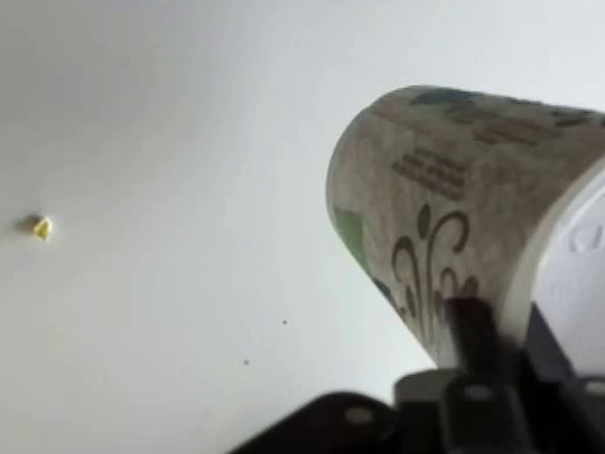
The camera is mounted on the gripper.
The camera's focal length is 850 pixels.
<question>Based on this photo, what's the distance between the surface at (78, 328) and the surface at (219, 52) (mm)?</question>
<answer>113 millimeters.</answer>
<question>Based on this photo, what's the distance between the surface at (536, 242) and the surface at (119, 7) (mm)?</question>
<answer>172 millimeters.</answer>
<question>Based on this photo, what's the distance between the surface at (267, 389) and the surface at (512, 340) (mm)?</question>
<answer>223 millimeters.</answer>
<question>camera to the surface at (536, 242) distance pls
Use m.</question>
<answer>0.151 meters.</answer>
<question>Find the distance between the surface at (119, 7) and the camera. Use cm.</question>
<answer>27.2 centimeters.</answer>
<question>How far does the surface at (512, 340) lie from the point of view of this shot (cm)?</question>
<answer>14.8 centimeters.</answer>
